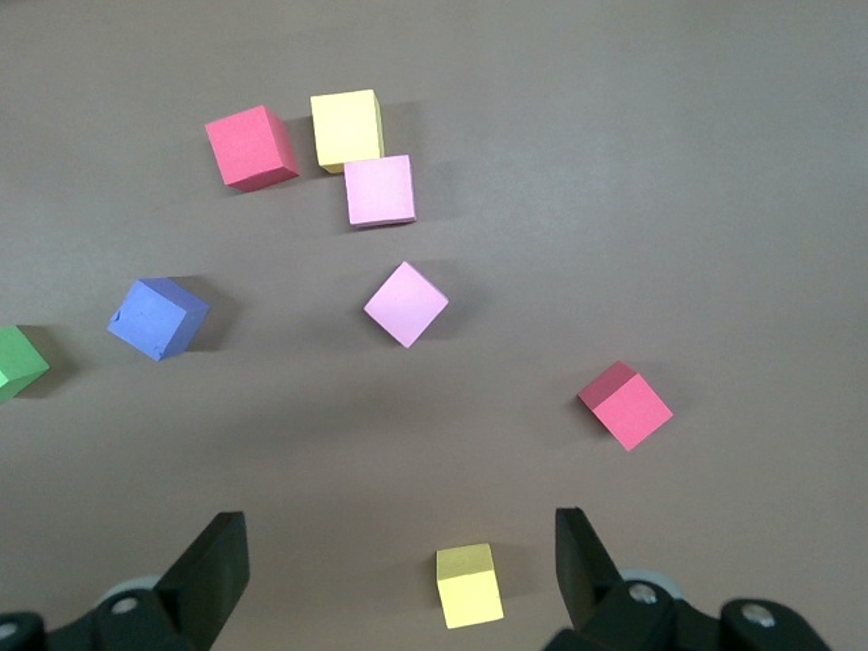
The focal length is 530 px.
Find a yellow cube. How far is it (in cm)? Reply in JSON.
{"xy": [347, 125], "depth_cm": 49.5}
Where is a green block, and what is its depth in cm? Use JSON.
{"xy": [22, 365], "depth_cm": 55.3}
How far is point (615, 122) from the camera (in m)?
0.55
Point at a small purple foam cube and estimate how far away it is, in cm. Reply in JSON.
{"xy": [377, 182], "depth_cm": 50.3}
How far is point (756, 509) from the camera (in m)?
0.61
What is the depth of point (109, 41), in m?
0.54
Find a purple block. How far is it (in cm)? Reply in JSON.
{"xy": [404, 305], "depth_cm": 51.7}
